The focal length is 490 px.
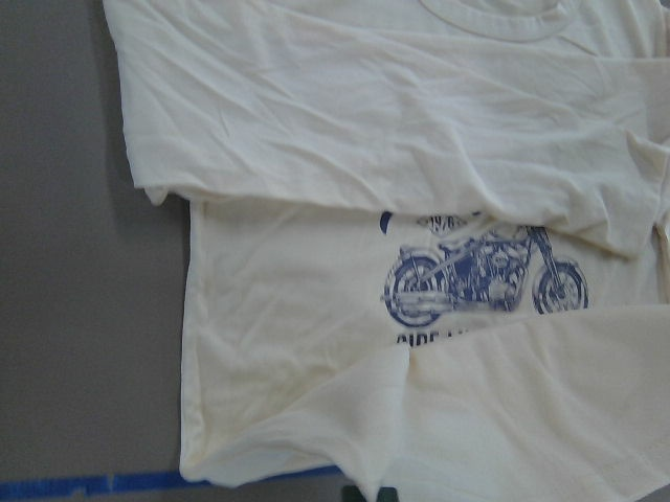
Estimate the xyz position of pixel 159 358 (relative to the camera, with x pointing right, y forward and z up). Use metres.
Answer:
(-0.105, 0.292, -0.063)

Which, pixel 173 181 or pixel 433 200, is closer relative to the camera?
pixel 173 181

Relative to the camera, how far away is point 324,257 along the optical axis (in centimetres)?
32.3

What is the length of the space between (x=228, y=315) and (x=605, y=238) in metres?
0.304

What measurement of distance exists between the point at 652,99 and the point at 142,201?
1.392 feet

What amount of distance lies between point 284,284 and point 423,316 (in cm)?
10.2

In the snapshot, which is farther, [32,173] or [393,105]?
[393,105]

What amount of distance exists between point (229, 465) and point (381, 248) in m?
0.164

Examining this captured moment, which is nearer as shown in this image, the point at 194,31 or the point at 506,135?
the point at 194,31

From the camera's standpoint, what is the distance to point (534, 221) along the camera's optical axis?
0.373m

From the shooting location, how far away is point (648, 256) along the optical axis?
40.9 centimetres

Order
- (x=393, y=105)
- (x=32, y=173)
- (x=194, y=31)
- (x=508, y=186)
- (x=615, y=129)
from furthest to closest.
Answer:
(x=615, y=129), (x=508, y=186), (x=393, y=105), (x=194, y=31), (x=32, y=173)

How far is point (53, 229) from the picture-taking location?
10.92 inches

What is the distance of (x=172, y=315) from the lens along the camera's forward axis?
295 millimetres

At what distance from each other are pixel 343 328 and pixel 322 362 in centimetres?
2.6

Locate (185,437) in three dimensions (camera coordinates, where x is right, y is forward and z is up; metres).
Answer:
(-0.089, 0.290, -0.110)

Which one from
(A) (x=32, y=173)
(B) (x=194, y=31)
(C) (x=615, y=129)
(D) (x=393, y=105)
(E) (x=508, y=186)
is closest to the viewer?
(A) (x=32, y=173)

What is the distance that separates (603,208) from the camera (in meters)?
0.395

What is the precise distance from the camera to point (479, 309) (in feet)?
1.167

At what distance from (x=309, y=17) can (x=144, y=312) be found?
0.216 metres

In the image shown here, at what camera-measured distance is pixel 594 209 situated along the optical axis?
0.392m

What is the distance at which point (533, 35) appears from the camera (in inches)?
14.90

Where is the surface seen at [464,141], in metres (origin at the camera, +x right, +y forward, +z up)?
(0.092, 0.350, 0.081)
